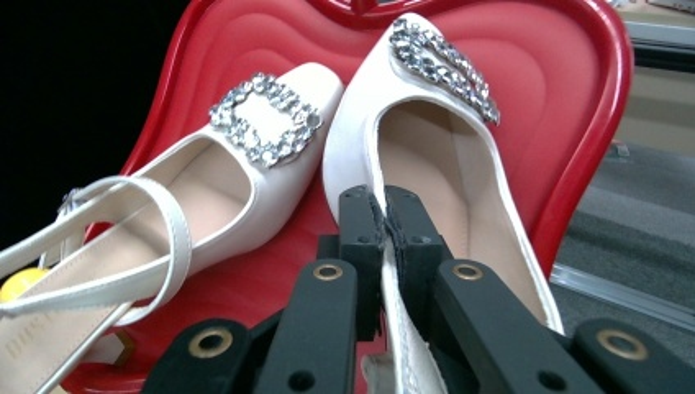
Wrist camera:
Would you say the red tray located at (590, 123) is behind the point at (649, 366), depth-wise, from the camera's view? (Y/N) Y
How far away does the point at (608, 25) sit from the point where this was shot? A rough figure will do. 169 millimeters
How far back from the lens is the point at (530, 32)? A rough figure will do. 186 millimeters
Compute the depth of the point at (545, 163) in camera coordinates. A rough figure will do. 171 millimeters
what is distance of the point at (366, 189) to the camera
A rough figure will do. 112 millimeters
what is distance of the point at (281, 227) to the camera
A rough figure will do. 194 millimeters
Is the point at (295, 220) at less than 140 millimeters from the camera? (Y/N) N
